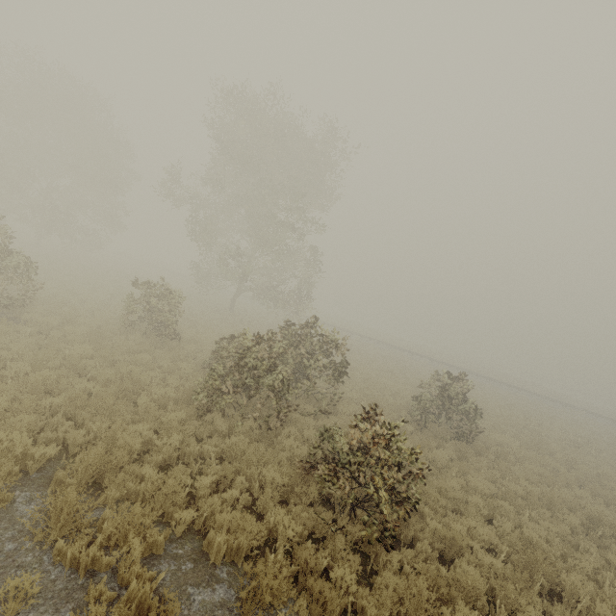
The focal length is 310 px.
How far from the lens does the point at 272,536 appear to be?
594 centimetres

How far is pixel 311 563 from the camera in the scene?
5.04 metres

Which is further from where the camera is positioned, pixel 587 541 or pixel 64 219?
pixel 64 219

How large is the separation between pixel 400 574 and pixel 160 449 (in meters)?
5.59

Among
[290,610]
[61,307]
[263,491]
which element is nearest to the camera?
[290,610]

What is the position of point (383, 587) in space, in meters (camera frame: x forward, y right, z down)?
(5.14, 1.26, 4.67)

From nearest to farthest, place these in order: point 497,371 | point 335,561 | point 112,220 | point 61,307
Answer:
point 335,561 < point 61,307 < point 112,220 < point 497,371

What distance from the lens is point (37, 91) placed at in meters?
26.2

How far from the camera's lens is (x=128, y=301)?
1419 centimetres

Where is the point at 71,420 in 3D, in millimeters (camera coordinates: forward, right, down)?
(7562, -5802, 2753)

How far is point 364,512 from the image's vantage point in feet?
22.2

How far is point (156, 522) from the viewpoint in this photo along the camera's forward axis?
5.45 meters

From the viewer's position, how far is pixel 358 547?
627cm

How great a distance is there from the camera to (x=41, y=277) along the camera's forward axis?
776 inches

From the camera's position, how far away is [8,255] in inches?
494

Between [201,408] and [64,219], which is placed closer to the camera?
[201,408]

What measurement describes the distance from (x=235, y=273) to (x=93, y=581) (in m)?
20.8

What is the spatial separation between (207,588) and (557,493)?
37.9 ft

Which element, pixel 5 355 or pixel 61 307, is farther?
pixel 61 307

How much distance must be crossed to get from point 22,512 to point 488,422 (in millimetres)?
20280

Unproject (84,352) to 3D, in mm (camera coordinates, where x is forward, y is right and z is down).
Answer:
(10844, -7879, 1576)

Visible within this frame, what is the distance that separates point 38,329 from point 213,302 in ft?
63.8
